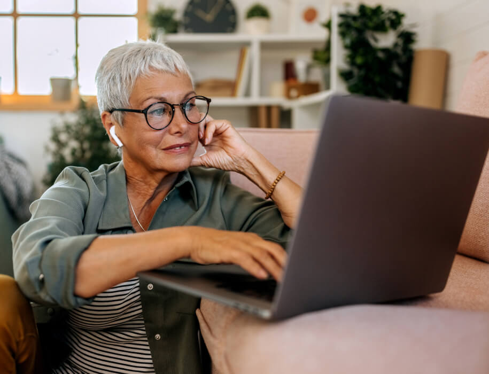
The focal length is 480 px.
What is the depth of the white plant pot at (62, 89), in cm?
353.1
